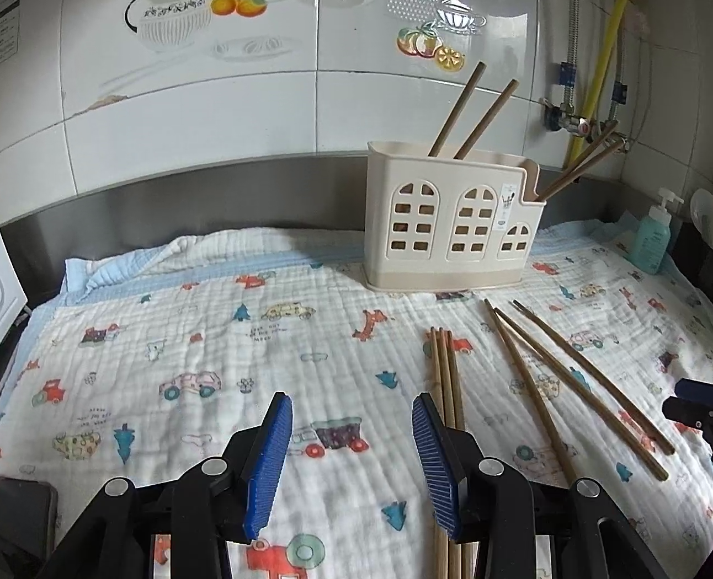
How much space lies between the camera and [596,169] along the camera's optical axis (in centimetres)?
53.2

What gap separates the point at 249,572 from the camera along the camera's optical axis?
0.420 ft

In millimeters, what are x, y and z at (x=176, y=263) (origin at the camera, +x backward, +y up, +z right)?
(-368, 34, -215)

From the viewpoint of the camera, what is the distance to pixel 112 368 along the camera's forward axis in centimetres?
24.0

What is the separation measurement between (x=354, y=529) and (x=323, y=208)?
1.181 ft

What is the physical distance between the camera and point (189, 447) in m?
0.191

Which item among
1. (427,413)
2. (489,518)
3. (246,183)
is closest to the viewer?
(489,518)

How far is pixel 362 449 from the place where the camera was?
0.667 ft

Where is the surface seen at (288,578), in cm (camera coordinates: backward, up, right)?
(-12.8, -15.1, -3.6)

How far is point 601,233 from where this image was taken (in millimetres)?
548

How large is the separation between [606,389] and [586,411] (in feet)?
0.148

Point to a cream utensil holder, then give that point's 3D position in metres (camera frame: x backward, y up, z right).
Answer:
(453, 224), at (-0.316, 0.064, 0.093)

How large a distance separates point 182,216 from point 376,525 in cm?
38.5

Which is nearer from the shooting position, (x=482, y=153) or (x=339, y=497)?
(x=339, y=497)

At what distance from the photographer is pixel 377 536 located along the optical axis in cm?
15.4

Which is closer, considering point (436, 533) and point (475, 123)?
point (436, 533)

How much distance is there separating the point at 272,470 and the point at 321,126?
0.401 m

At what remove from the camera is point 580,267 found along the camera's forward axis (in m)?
0.431
